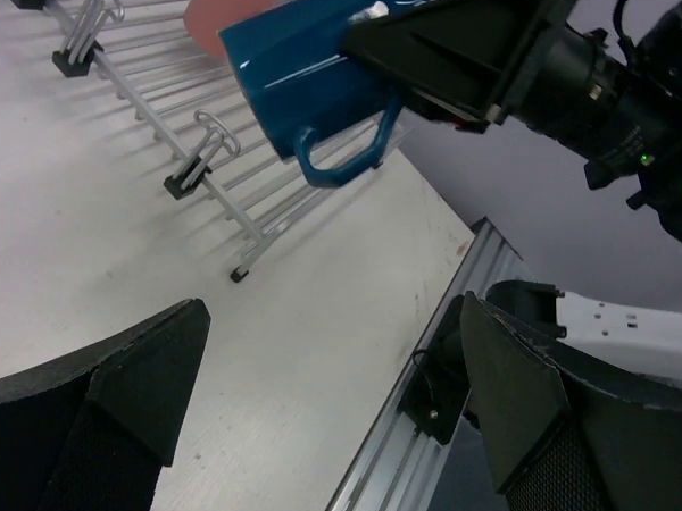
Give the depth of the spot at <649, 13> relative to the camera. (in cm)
51.2
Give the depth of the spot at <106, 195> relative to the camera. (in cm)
39.3
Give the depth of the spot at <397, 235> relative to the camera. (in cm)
59.9
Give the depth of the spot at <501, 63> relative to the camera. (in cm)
22.0
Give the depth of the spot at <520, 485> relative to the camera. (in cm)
10.0
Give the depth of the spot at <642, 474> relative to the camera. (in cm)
6.0
